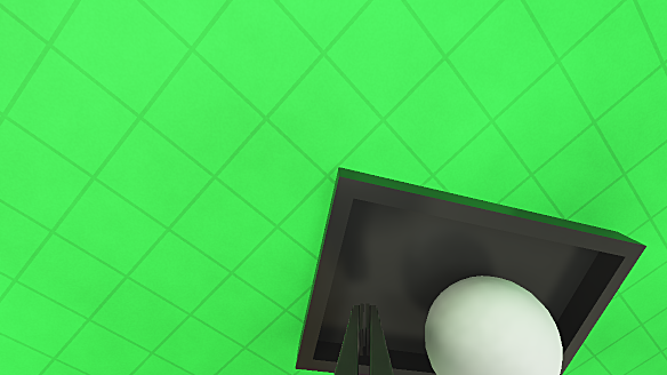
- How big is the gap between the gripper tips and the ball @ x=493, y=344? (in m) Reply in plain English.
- The ball @ x=493, y=344 is located 0.045 meters from the end effector's fingertips.
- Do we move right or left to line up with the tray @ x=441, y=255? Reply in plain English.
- To bring the tool in line with the tray @ x=441, y=255, nudge it right.
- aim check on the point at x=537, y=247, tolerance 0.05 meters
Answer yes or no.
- no
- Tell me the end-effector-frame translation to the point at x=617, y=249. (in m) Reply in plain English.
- The move that takes the tool tip to the point at x=617, y=249, in its own frame, is 0.098 meters right, 0.022 meters up and 0.012 meters forward.
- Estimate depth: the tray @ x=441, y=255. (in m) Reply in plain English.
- From the viewpoint of this photo, the tray @ x=441, y=255 is 0.123 meters away.
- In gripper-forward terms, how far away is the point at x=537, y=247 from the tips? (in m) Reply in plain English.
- Looking down the gripper's axis, the fingertips are behind the point at x=537, y=247 by 0.020 meters.
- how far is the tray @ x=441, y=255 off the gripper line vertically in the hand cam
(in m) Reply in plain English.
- In the end effector frame, the vertical misalignment between the approach axis and the tray @ x=441, y=255 is 0.017 meters up.
